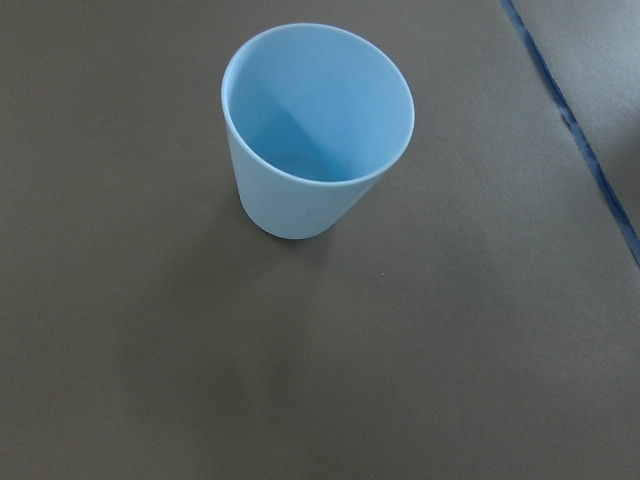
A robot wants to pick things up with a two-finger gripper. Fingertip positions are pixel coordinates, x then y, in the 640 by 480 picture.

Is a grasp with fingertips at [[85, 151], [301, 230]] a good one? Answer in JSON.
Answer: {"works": false, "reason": "finger_hits_object"}

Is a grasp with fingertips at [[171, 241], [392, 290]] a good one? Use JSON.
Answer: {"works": false, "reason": "misses"}

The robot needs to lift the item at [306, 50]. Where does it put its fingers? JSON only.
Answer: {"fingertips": [[210, 109], [405, 173]]}

